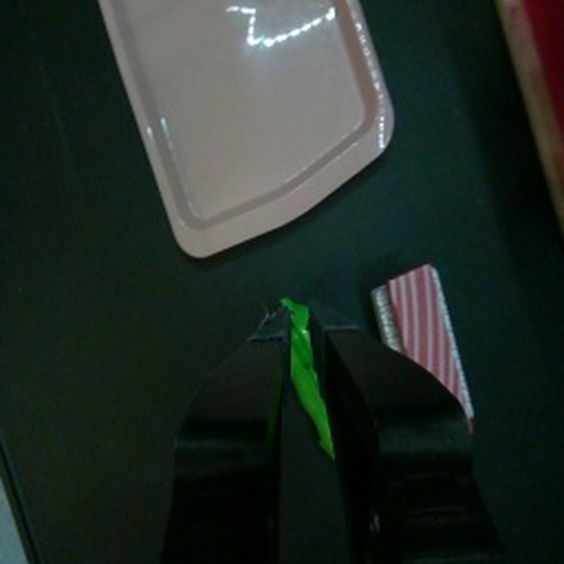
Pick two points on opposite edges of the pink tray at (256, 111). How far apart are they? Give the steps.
Physical span ≈ 16.3 cm
Edges: (141, 132), (376, 57)
Span in pixels = √((376 - 141)² + (132 - 57)²) = 247 px
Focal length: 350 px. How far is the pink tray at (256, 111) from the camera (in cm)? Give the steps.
Distance from the camera = focal length · physical span / span in pixels = 350 · 16.3 / 247 = 23.1 cm
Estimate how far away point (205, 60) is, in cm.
24.1
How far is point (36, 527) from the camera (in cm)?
24.3
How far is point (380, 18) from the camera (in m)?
0.236
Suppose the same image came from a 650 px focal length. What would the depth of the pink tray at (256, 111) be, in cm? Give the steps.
Distance from the camera = focal length · physical span / span in pixels = 650 · 16.3 / 247 = 42.9 cm
